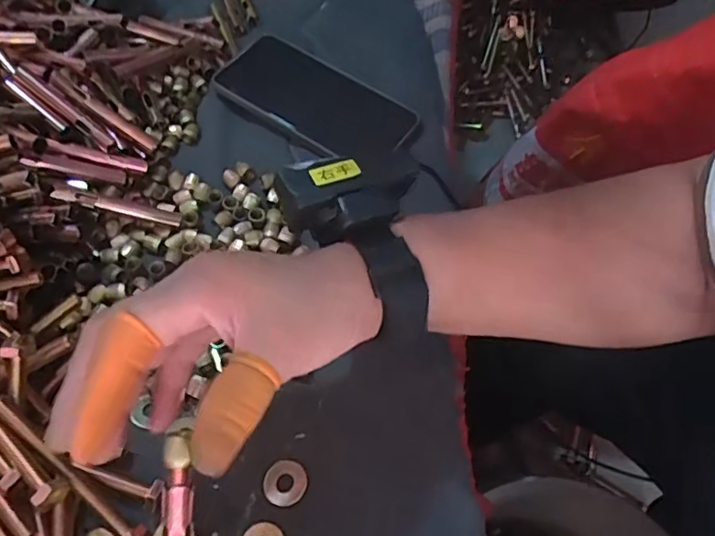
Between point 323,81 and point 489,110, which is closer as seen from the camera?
point 323,81

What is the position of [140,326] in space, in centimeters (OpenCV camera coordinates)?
(-8.4, 2.3, 22.8)

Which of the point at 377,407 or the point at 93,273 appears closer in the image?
the point at 377,407

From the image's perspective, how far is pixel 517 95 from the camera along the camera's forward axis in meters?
1.168

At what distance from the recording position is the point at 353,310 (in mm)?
258

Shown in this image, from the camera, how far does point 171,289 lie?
237 mm

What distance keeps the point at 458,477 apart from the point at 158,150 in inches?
12.65

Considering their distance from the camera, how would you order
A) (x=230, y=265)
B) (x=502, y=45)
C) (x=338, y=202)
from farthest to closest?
(x=502, y=45) > (x=338, y=202) > (x=230, y=265)

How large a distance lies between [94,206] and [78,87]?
0.094 meters

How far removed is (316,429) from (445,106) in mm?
305

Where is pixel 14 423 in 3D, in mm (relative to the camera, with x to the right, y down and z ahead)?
(-179, 81, 306)

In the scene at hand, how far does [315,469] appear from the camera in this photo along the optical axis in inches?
13.06

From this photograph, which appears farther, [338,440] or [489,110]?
[489,110]

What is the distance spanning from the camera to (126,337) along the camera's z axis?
8.95 inches

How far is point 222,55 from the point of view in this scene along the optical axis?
50.1 cm

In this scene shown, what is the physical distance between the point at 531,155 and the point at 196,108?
0.294 meters

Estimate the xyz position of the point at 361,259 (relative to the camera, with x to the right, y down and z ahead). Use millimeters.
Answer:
(2, -4, 276)

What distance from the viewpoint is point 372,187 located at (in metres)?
0.291

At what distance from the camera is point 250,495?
0.334 metres

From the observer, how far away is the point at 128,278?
1.308 ft

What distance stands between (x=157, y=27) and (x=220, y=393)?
0.400m

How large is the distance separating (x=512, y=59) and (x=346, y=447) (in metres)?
1.011

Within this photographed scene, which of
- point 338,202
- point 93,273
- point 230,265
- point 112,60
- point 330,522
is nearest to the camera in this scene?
point 230,265
